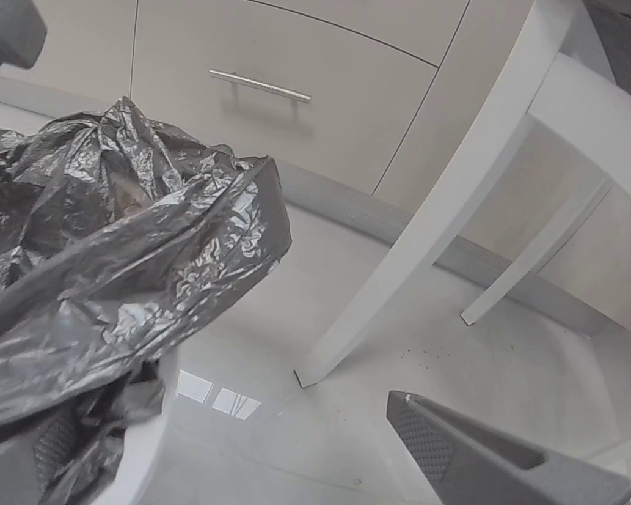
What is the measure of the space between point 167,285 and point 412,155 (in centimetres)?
47.9

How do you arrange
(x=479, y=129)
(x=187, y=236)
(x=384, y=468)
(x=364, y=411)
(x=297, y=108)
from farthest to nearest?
1. (x=297, y=108)
2. (x=364, y=411)
3. (x=384, y=468)
4. (x=479, y=129)
5. (x=187, y=236)

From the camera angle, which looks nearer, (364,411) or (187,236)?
(187,236)

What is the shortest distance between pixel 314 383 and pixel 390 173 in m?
0.33

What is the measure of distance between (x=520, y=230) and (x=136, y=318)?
24.91 inches

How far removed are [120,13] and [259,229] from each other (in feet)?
1.74

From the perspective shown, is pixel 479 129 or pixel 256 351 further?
pixel 256 351

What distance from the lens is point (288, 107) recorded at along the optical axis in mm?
452

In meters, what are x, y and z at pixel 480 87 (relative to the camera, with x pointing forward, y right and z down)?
(0.405, 0.241, -0.222)

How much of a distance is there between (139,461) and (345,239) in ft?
1.85

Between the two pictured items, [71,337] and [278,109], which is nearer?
[71,337]

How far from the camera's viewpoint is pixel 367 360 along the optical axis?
0.45 metres

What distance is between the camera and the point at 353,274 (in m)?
0.56

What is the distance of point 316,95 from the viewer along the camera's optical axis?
17.23 inches

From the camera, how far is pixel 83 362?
56 mm

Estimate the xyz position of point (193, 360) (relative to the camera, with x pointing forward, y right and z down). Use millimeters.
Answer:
(340, -138, 128)

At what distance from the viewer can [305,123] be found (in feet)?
1.54

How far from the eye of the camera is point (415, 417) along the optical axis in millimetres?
84

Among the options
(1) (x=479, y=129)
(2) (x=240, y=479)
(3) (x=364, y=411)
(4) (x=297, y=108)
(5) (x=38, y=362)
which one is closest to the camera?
(5) (x=38, y=362)

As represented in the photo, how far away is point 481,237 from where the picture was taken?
0.57 meters

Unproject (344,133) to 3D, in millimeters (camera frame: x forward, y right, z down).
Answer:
(473, 49, -179)

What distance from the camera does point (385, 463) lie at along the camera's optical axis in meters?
0.35

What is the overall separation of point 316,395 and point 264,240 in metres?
0.34
